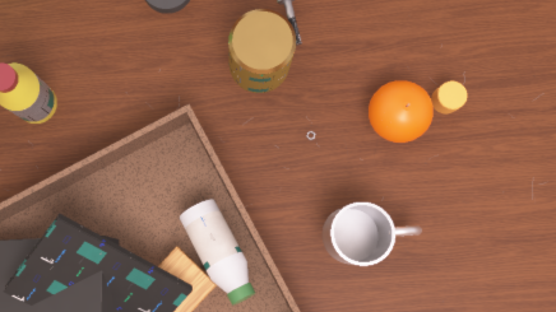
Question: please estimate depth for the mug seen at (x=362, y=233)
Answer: 92.9 cm

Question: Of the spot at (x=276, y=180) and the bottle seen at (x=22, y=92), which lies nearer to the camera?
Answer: the bottle seen at (x=22, y=92)

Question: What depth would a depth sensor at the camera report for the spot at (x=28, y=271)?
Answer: 80.7 cm

